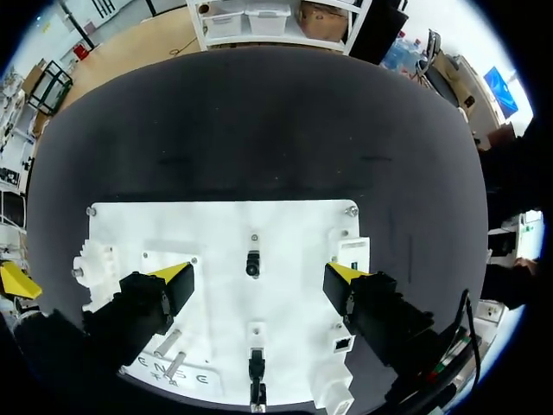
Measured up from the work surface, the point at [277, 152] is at 0.00 m.
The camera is 0.15 m above the work surface.
